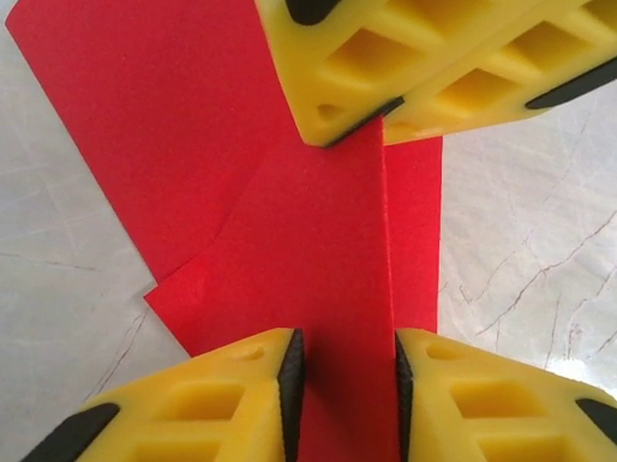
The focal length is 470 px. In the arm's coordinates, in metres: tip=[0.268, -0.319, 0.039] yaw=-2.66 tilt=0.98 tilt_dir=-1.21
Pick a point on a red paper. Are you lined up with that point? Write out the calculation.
Red paper: pixel (181, 66)
Spot straight below the gripper: (345, 353)
Offset right in the picture ≈ -0.045 m
Offset up in the picture ≈ 0.078 m
Picture right, in the arm's axes = (cos(yaw), sin(yaw)) = (cos(-2.66), sin(-2.66)) = (-0.886, -0.463)
Picture up, in the arm's axes = (-sin(yaw), cos(yaw)) = (0.463, -0.886)
Move = offset right · picture right + offset up · picture up = -0.045 · (-0.886, -0.463) + 0.078 · (0.463, -0.886) = (0.076, -0.048) m
Target = tip + move = (0.268, -0.319) + (0.076, -0.048) = (0.344, -0.367) m
Length of the move = √(0.076² + (-0.048)²) = 0.090 m
Lined up (within 0.02 m)? 0.090 ≥ 0.02, so no
